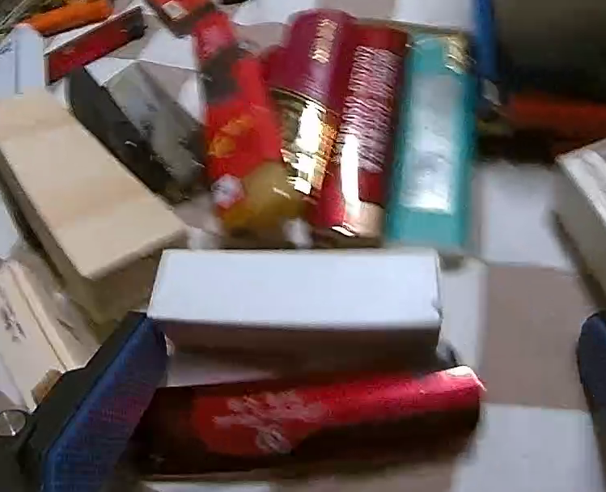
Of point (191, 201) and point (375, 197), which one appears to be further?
point (191, 201)

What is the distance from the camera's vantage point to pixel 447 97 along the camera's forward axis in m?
0.141

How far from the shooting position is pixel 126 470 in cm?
11.3

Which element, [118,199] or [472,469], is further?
[118,199]

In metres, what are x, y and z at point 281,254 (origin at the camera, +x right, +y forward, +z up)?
(-0.005, 0.112, -0.002)

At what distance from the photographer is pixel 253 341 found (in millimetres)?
110

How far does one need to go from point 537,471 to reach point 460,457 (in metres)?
0.018

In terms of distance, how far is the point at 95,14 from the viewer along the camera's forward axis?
24.8cm

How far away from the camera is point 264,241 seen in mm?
136

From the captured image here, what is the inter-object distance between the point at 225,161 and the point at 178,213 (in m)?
0.030

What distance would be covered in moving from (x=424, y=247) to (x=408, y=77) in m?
0.060

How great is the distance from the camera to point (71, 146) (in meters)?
0.156

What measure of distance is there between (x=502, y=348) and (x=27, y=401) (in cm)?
11.7

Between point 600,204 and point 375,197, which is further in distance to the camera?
point 375,197

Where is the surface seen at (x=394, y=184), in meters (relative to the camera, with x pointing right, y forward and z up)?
(0.025, 0.133, 0.017)

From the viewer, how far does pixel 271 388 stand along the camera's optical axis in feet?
0.354

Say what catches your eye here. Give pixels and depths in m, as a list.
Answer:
- white box [295,292]: 0.107 m
- wooden block [81,187]: 0.139 m
- red bar [307,417]: 0.101 m

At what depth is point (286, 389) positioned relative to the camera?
0.348ft
